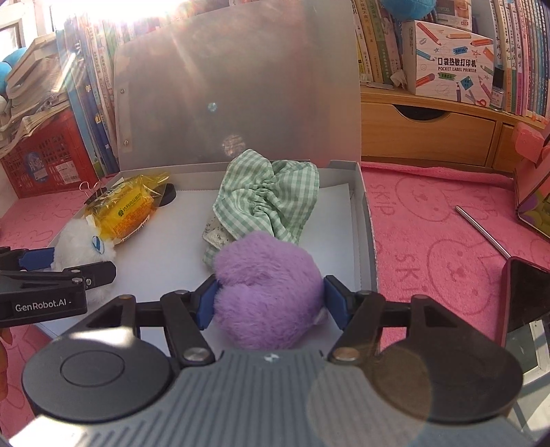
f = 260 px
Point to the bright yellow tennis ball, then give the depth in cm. not visible
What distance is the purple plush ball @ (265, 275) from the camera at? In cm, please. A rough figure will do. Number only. 13
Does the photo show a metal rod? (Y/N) Y
